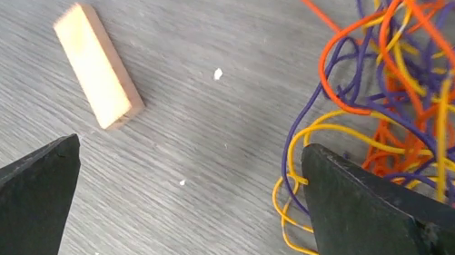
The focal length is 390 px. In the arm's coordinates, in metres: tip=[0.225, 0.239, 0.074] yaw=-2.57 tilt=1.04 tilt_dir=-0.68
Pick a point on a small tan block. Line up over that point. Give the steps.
Small tan block: at (110, 90)
Going straight down, the gripper lands at: (243, 146)
Error right in the image ≈ -0.072 m
Error up in the image ≈ 0.030 m
Image right, in the arm's axes = (cos(yaw), sin(yaw)) = (cos(-2.57), sin(-2.57)) = (-0.841, -0.541)
Image up, in the arm's axes = (-sin(yaw), cos(yaw)) = (0.541, -0.841)
Move = error right × image right + error up × image up = -0.072 × (-0.841, -0.541) + 0.030 × (0.541, -0.841) = (0.077, 0.014) m
Goal = tip + move = (0.225, 0.239) + (0.077, 0.014) = (0.302, 0.253) m
Distance to move = √(0.077² + 0.014²) = 0.078 m
Lined up before moving (within 0.02 m)? 0.078 ≥ 0.02, so no
